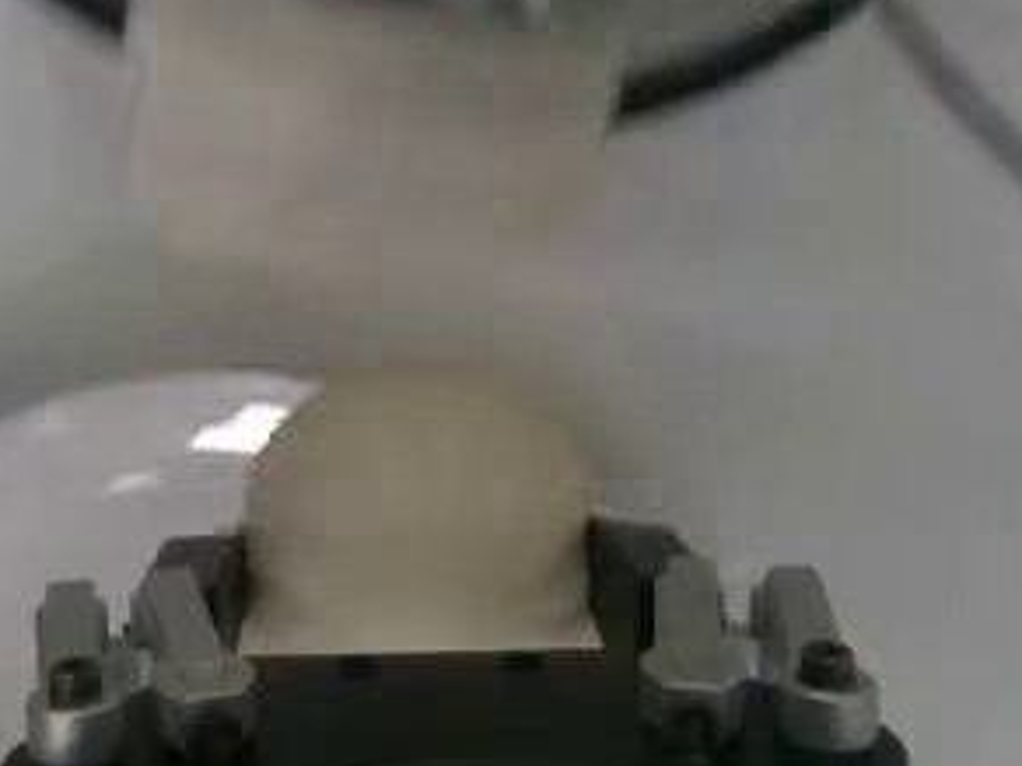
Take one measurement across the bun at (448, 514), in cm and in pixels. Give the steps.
True size ≈ 6.8 cm
Opposite edges: (246, 514), (589, 514)
Size in the image = 589 - 246 = 343 px
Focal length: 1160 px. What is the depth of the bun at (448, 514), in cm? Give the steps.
Distance from the camera = focal length · true size / size in the image = 1160 · 6.8 / 343 = 23.0 cm
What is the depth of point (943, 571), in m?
0.414
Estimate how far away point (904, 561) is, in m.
0.413
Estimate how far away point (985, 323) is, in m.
0.428
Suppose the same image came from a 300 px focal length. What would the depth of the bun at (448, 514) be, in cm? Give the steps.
Distance from the camera = focal length · true size / size in the image = 300 · 6.8 / 343 = 5.9 cm
